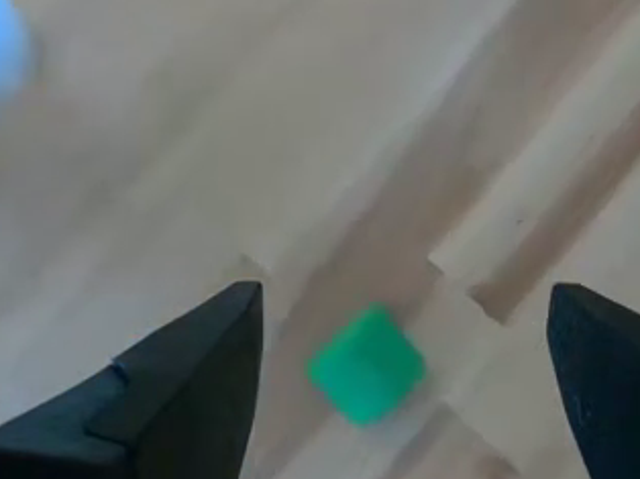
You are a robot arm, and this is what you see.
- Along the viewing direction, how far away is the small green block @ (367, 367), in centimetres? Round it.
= 25
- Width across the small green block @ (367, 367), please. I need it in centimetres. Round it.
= 4
